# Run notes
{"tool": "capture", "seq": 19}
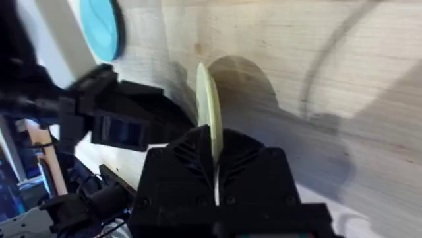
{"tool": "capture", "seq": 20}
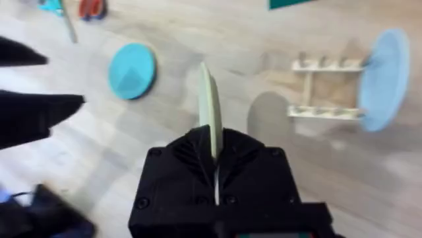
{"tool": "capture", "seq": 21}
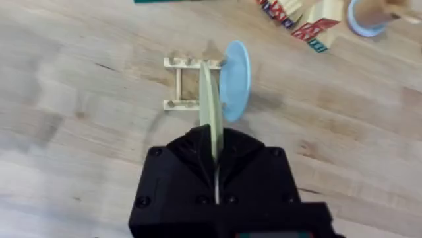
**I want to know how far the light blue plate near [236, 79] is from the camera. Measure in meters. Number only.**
0.335

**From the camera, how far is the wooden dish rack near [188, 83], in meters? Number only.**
0.400

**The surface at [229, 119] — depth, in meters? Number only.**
0.344

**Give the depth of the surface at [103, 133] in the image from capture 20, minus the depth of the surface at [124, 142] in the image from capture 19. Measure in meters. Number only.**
0.278

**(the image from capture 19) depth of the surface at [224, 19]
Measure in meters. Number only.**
0.214

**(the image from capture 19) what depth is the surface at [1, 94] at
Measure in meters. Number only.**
0.223

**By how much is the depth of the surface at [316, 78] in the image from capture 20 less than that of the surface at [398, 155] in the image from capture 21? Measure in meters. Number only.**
0.101

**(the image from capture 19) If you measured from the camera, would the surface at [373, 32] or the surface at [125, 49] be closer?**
surface at [373, 32]

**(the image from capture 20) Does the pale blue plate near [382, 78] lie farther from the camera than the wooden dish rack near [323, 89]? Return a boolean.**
false

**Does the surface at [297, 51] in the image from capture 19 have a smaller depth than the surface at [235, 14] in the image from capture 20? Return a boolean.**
true

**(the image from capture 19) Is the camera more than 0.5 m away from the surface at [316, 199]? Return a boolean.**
false

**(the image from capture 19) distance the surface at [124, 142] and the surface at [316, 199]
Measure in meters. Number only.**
0.181

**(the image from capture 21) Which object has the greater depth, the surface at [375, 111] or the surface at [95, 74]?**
surface at [375, 111]

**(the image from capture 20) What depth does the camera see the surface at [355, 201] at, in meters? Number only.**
0.331

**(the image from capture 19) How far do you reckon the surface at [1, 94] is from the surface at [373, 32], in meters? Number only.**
0.305

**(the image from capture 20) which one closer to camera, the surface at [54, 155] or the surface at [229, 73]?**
surface at [229, 73]

